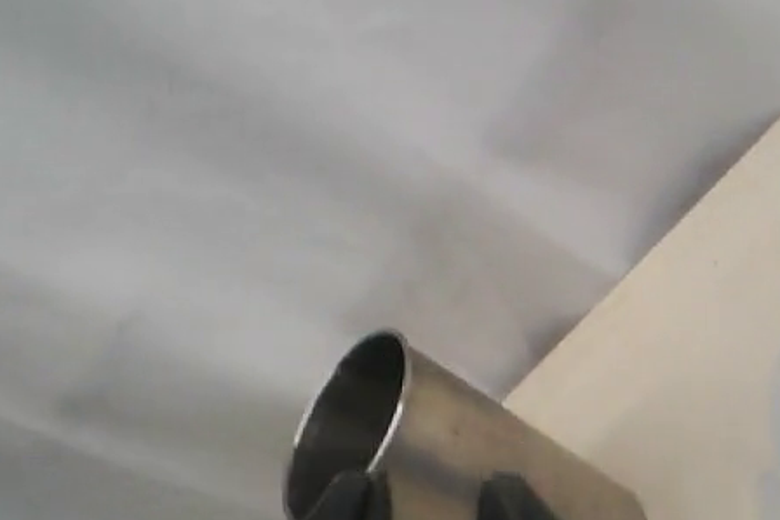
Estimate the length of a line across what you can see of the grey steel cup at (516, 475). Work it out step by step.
Real size ≈ 15.8 cm
Endpoints: (305, 417), (642, 510)
Apparent size = √((642 - 305)² + (510 - 417)²) = 350 px
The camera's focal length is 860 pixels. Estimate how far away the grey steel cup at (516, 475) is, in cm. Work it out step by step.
Distance = focal length × real size / apparent size = 860 × 15.8 / 350 = 38.8 cm
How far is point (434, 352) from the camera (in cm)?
52.5
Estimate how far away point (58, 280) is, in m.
0.462
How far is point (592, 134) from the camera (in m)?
0.455
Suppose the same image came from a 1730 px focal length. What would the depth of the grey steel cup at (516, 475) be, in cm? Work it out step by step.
Distance = focal length × real size / apparent size = 1730 × 15.8 / 350 = 78.1 cm
